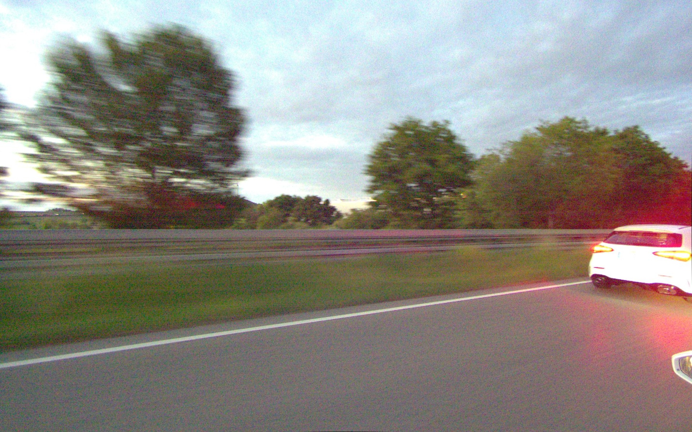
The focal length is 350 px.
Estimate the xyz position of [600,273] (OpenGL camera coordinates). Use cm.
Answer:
(454, -95, -639)

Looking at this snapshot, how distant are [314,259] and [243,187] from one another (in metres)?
16.8

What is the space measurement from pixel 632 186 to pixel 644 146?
515 cm

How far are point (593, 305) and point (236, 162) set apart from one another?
1700cm

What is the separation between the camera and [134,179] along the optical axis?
19315 mm

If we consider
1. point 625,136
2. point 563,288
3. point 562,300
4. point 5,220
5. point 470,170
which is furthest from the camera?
point 625,136

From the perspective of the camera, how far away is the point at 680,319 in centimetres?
543

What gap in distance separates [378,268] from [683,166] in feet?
193

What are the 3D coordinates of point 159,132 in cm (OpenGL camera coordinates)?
(-871, 379, -1630)

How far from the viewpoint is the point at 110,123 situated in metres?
15.7

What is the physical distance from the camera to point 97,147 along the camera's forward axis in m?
15.8

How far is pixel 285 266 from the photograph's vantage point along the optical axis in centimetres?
745

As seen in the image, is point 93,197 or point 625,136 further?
point 625,136

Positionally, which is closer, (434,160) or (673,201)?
(434,160)

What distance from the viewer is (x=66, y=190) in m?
16.4

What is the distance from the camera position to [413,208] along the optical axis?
27.3m

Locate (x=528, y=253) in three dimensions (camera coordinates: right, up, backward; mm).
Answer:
(6021, -1119, -11900)

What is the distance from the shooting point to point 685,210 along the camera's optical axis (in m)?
46.4

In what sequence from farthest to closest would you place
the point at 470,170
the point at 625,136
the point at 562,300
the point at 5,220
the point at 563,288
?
the point at 625,136, the point at 470,170, the point at 5,220, the point at 563,288, the point at 562,300

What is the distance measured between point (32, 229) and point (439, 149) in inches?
983

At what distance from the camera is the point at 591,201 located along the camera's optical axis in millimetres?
40175

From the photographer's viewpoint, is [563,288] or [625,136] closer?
[563,288]

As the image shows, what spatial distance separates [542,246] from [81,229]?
12.9 metres
